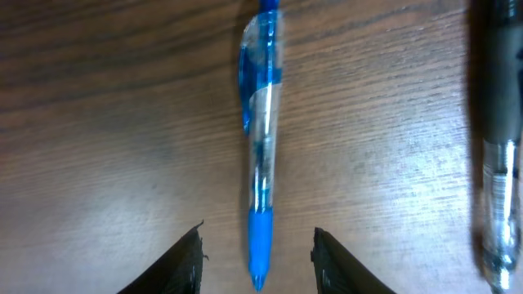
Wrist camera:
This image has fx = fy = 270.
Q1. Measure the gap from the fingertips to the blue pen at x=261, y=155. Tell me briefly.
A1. Looks like 3.5 centimetres.

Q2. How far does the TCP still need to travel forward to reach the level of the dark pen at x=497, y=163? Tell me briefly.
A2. 1.8 centimetres in the pointing direction.

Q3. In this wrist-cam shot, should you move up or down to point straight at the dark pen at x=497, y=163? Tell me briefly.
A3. Up.

